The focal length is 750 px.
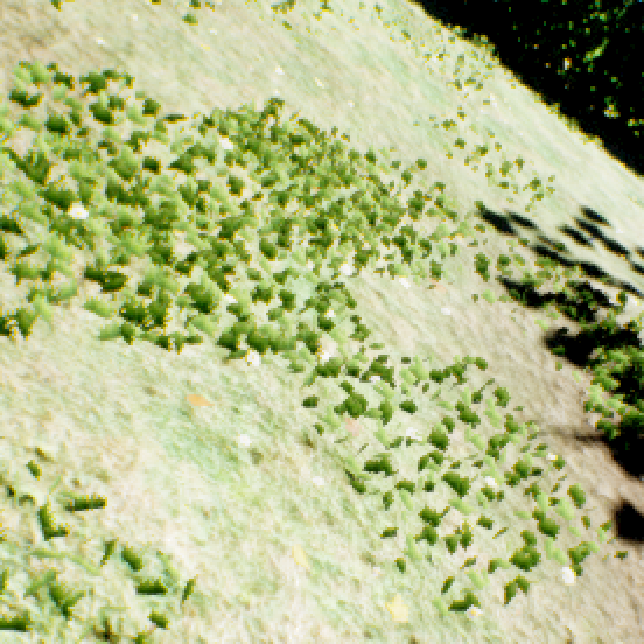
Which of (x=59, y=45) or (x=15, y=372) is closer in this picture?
(x=15, y=372)

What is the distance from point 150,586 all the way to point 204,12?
18.1 feet

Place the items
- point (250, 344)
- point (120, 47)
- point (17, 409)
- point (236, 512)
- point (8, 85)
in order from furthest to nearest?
point (120, 47) > point (8, 85) > point (250, 344) > point (236, 512) > point (17, 409)

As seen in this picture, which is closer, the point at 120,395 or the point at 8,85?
the point at 120,395

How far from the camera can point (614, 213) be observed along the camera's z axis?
891 cm

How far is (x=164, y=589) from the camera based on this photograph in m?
2.20

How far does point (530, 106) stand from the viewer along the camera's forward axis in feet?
35.1

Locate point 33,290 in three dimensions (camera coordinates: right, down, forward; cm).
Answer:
(-101, -9, 282)

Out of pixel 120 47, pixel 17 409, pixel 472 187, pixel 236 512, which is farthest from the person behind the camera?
pixel 472 187

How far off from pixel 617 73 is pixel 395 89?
695 centimetres

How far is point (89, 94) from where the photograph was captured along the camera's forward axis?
4.54m

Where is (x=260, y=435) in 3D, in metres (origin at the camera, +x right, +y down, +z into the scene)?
(-0.24, 0.47, 3.02)

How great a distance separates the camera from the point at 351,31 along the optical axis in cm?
866

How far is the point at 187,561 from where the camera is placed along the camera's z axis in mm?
2383

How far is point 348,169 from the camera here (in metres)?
5.54

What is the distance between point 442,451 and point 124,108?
2.71 metres

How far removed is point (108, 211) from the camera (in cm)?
359

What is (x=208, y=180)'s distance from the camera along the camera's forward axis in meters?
4.24

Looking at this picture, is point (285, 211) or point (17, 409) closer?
point (17, 409)

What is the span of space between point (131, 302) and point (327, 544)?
121 cm

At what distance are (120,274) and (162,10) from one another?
11.7 ft

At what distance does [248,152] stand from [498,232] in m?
2.54

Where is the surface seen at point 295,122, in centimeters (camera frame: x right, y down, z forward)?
(-17, -148, 591)
